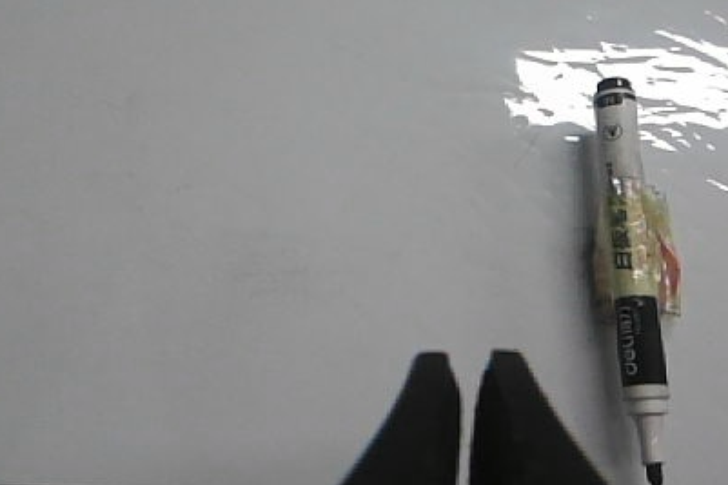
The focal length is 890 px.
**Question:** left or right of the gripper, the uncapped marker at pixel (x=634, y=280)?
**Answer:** right

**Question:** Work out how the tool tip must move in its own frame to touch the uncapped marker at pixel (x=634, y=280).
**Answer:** right 2.2 inches / down 2.6 inches / forward 6.3 inches

